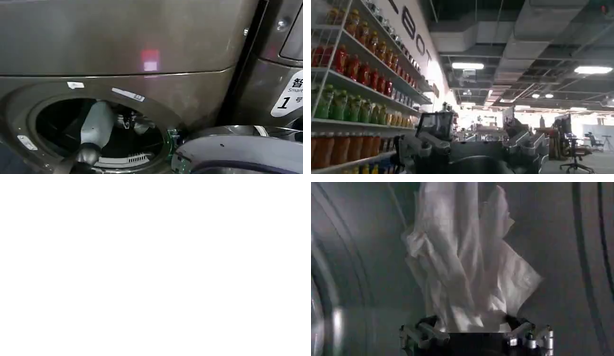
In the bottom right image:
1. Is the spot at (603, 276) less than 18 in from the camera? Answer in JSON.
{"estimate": true}
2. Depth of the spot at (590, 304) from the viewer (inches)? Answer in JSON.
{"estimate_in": 8.8}
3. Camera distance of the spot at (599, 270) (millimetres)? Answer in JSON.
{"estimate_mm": 219}
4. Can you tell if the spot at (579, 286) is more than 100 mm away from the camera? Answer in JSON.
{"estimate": true}
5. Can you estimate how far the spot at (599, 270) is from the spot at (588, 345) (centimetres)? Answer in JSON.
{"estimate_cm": 10.8}
